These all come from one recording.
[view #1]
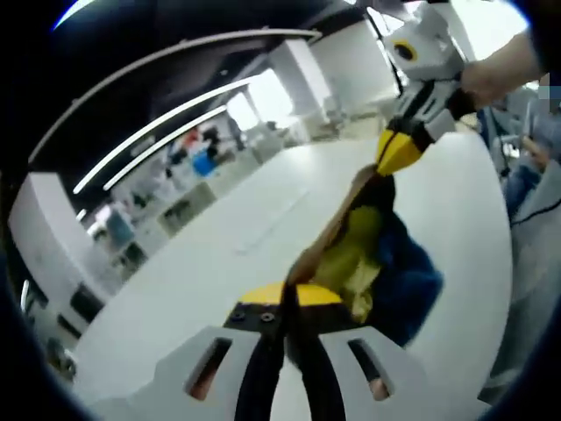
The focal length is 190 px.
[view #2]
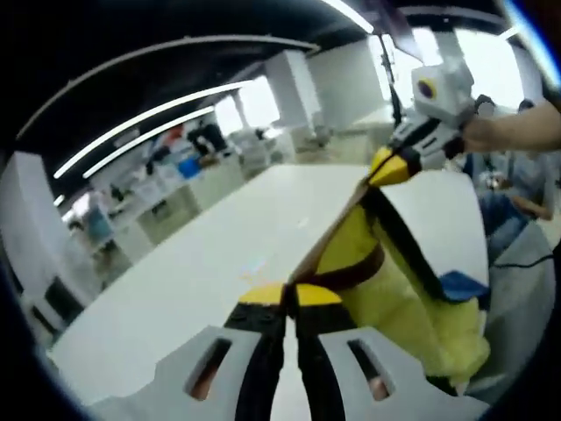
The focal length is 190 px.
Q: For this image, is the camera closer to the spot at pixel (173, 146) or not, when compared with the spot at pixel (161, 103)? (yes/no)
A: No.
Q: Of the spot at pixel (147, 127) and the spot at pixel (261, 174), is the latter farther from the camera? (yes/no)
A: No.
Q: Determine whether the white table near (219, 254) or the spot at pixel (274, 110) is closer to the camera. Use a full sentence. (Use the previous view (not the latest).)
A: Of the two, the white table near (219, 254) and the spot at pixel (274, 110), the one nearest the camera is the white table near (219, 254).
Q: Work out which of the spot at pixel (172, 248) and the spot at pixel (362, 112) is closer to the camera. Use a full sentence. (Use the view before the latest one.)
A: Between the spot at pixel (362, 112) and the spot at pixel (172, 248), the nearer to the camera turns out to be the spot at pixel (172, 248).
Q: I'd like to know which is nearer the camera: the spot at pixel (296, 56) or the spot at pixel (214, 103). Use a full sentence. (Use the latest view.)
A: Of the spot at pixel (296, 56) and the spot at pixel (214, 103), the camera is closer to the spot at pixel (296, 56).
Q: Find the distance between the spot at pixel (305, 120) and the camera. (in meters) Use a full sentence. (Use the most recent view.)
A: The camera sees the spot at pixel (305, 120) at a depth of 4.00 m.
